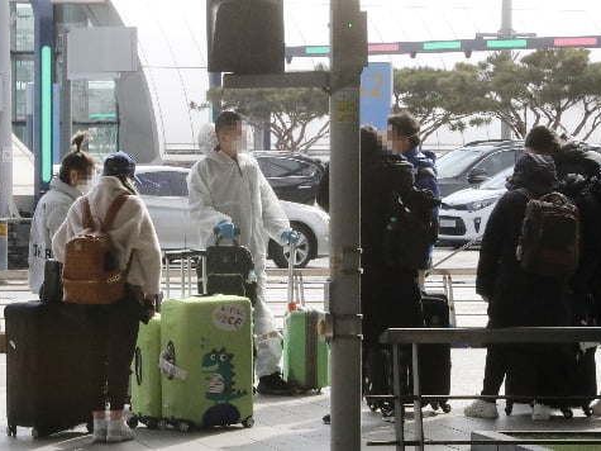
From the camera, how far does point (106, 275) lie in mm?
9293

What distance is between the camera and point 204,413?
32.4 ft

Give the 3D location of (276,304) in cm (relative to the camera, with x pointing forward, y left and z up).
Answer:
(1994, 29, -95)

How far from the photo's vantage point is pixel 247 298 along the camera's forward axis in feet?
34.0

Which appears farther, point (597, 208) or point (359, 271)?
point (597, 208)

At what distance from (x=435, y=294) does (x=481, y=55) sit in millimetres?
54365

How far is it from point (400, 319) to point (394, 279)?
0.25 m

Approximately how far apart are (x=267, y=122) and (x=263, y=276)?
158 ft

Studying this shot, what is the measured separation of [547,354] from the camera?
9.99 metres

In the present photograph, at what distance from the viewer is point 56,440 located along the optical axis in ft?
31.9

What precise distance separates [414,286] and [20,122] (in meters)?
51.2

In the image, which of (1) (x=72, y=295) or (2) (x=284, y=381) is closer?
(1) (x=72, y=295)

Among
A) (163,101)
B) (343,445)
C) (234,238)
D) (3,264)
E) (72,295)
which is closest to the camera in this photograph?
(343,445)

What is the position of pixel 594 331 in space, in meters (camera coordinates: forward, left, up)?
(6.71, -1.19, -0.43)

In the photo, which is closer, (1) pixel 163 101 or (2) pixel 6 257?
(2) pixel 6 257

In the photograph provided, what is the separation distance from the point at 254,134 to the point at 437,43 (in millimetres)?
8726

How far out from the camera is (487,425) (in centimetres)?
1005

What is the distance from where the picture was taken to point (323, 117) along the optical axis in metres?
60.6

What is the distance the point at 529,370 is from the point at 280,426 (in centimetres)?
155

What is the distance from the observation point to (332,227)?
7.32m

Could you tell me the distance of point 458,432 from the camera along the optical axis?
9.79 m

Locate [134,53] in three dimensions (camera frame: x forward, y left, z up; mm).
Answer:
(32886, 3285, 3398)

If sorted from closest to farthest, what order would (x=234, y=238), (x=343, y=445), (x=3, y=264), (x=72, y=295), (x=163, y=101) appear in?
(x=343, y=445) → (x=72, y=295) → (x=234, y=238) → (x=3, y=264) → (x=163, y=101)
